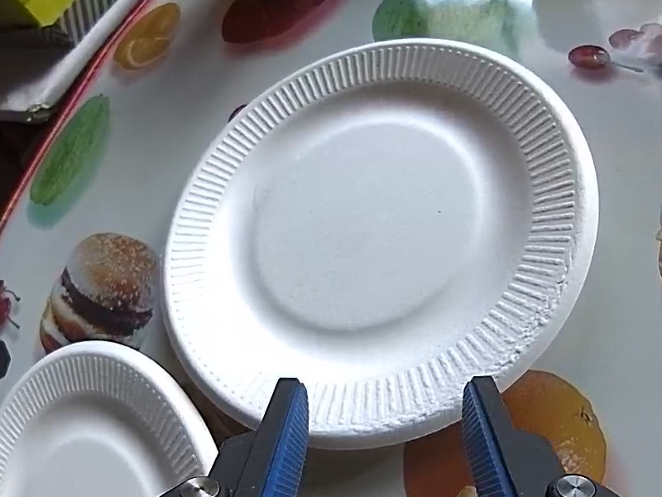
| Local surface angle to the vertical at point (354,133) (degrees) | 89 |
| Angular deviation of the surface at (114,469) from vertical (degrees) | 87 |
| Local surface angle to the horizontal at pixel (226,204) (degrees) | 22 |
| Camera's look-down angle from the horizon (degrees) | 55 |
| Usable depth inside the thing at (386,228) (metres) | 0.013 |
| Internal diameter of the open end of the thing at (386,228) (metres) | 0.159 |
